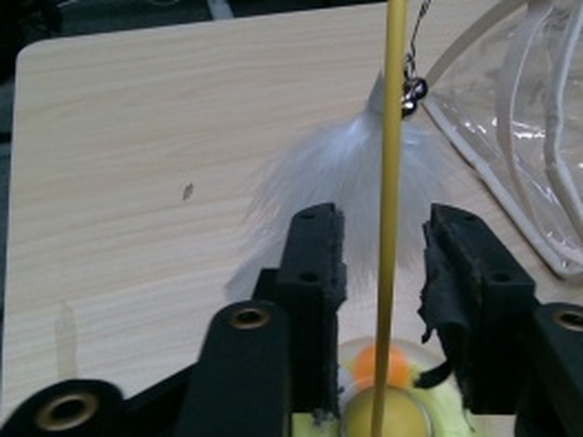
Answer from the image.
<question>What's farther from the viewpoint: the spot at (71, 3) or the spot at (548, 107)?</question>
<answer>The spot at (71, 3)</answer>
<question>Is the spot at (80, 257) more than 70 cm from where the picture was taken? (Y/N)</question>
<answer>N</answer>
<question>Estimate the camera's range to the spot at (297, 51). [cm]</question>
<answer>45 cm</answer>
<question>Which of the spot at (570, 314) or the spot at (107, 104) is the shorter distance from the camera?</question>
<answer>The spot at (570, 314)</answer>
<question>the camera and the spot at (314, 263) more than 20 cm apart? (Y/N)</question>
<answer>N</answer>
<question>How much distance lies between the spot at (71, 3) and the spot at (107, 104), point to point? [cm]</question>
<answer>166 cm</answer>
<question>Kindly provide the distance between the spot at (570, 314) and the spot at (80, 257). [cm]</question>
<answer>29 cm</answer>
